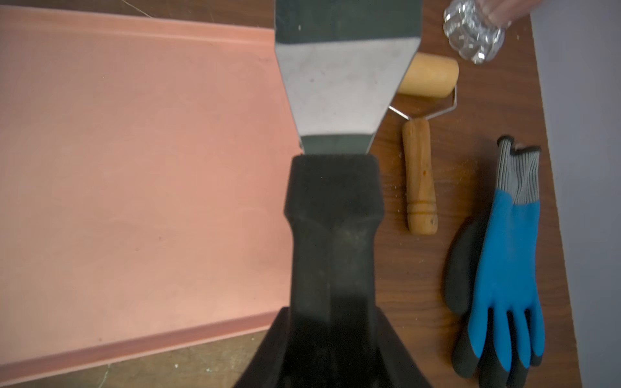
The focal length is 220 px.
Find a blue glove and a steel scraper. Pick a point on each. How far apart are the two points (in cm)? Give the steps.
Blue glove: pixel (503, 269), depth ≈ 24.9 cm
Steel scraper: pixel (343, 84), depth ≈ 6.1 cm
Difference in the image plane ≈ 23.0 cm
Depth difference = 24.9 - 6.1 = 18.8 cm
Total distance = sqrt(difference in the image plane^2 + depth difference^2) = sqrt(23.0^2 + 18.8^2) = 29.7 cm
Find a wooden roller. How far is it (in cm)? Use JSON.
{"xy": [419, 175], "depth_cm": 24.5}
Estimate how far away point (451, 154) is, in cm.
29.3
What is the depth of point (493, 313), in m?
0.24
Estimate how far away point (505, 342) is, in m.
0.23
